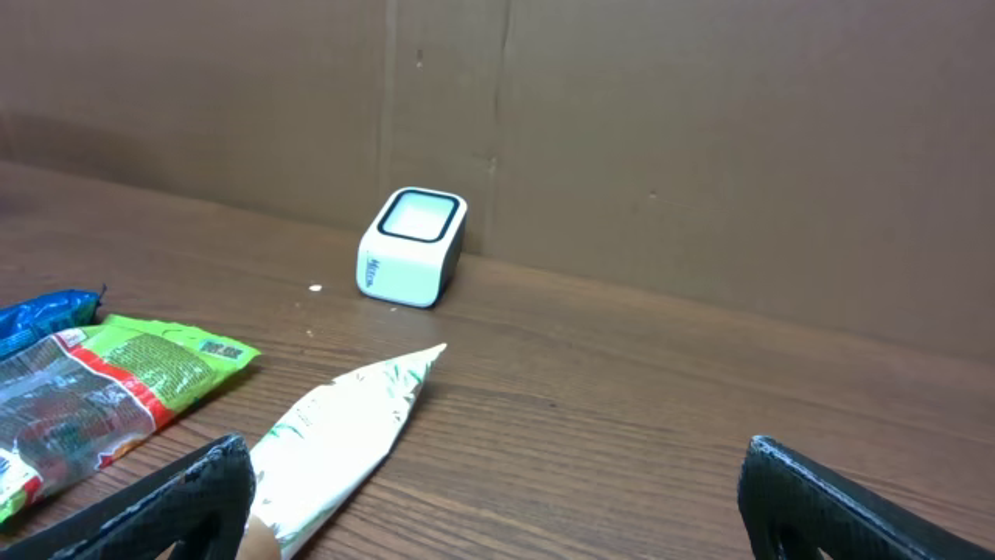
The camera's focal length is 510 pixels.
If I wanted my jaws lined up with the white tube seen at (327,444), how far would I slide sideways (centimetres)? Roughly is fine. Tell me briefly. Answer: Approximately 10 centimeters to the left.
Are my fingertips within 50 centimeters of the green packet seen at (98,386)? Answer: Yes
How far does the white tube seen at (327,444) lie from the point of view of this shot (centimetres)? Roughly is fine. Tell me briefly. Answer: About 29 centimeters from the camera.
